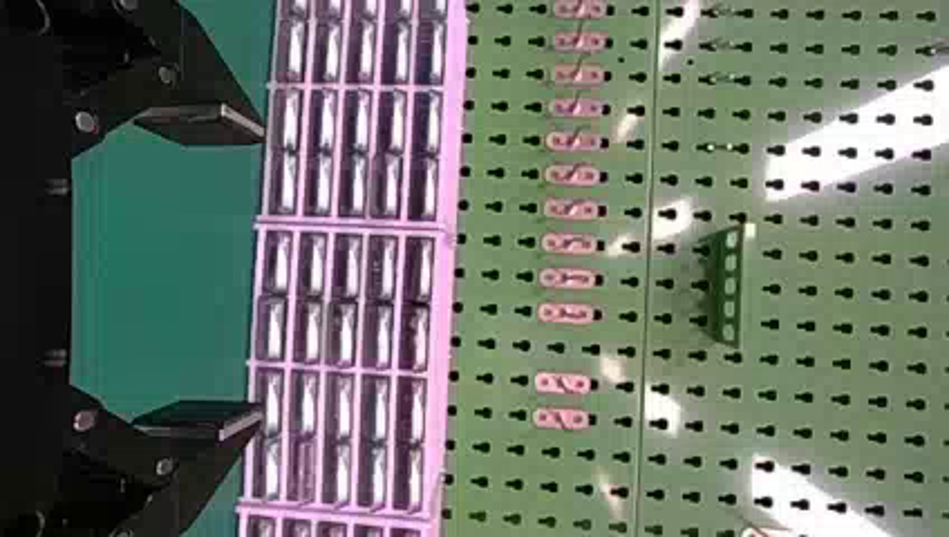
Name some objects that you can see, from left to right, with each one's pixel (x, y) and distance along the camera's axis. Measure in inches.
pink plastic hook: [545, 417]; 27.1 in
pink plastic hook: [545, 383]; 27.2 in
pink plastic hook: [551, 278]; 27.3 in
pink plastic hook: [553, 242]; 27.5 in
pink plastic hook: [558, 173]; 27.6 in
pink plastic hook: [558, 209]; 27.5 in
pink plastic hook: [558, 142]; 27.7 in
pink plastic hook: [562, 74]; 27.8 in
pink plastic hook: [565, 314]; 27.2 in
pink plastic hook: [565, 108]; 27.8 in
pink plastic hook: [565, 41]; 27.9 in
green pegboard: [750, 332]; 26.7 in

